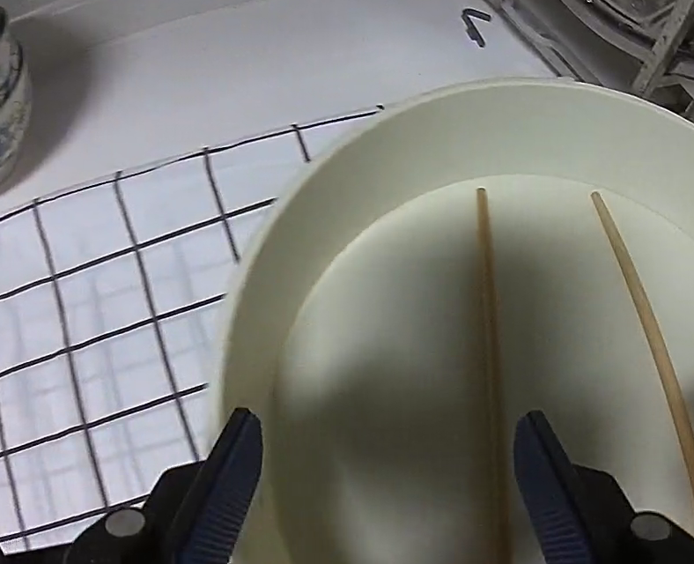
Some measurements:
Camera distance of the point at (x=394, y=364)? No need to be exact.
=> 22 centimeters
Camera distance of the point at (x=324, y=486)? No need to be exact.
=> 19 centimeters
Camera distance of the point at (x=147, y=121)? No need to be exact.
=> 31 centimeters
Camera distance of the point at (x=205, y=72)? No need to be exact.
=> 33 centimeters
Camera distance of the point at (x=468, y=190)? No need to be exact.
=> 26 centimeters
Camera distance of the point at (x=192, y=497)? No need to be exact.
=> 8 centimeters
